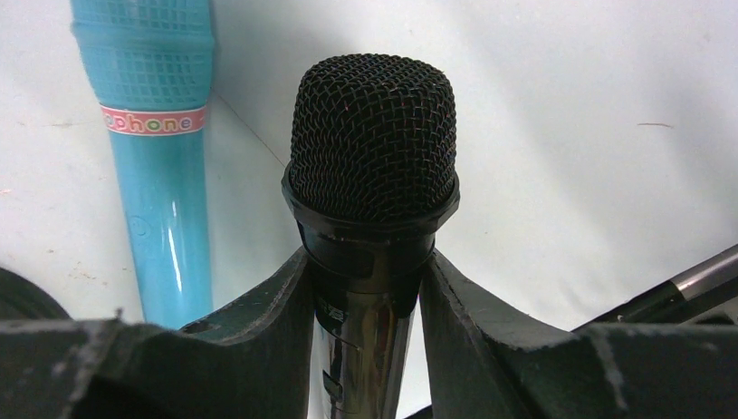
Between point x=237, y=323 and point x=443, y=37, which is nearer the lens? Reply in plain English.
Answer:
In the depth comparison of point x=443, y=37 and point x=237, y=323, the closer one is point x=237, y=323.
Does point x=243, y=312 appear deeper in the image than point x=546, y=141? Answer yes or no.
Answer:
no
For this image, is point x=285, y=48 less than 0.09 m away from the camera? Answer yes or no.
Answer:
no
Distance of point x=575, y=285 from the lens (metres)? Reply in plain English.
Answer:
The distance from the camera to point x=575, y=285 is 0.199 m.
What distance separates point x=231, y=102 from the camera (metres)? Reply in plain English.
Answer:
Looking through the camera, point x=231, y=102 is about 0.174 m away.
